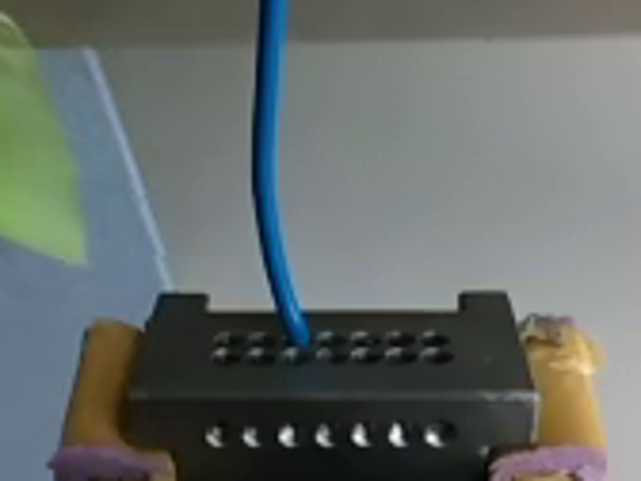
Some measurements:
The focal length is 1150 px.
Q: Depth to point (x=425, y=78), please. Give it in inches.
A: 16.9
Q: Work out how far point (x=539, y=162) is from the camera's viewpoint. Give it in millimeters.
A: 474
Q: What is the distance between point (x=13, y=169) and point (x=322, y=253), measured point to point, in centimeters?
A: 15.4
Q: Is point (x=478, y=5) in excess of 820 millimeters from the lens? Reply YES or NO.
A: NO
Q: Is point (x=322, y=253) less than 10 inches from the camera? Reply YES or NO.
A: NO
